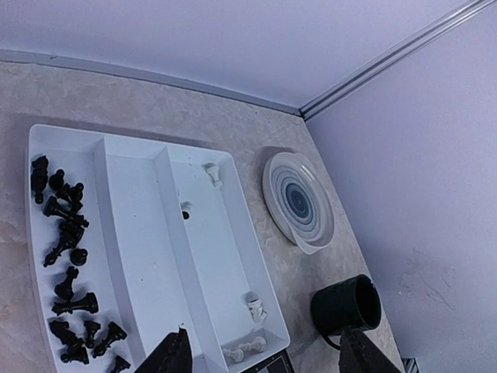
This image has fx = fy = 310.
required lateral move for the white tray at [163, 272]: left
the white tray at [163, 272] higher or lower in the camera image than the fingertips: higher
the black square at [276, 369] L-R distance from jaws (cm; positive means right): 2
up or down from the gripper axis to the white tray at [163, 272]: down
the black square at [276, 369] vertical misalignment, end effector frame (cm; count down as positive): 26
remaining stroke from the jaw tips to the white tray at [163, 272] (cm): 18
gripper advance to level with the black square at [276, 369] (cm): 15
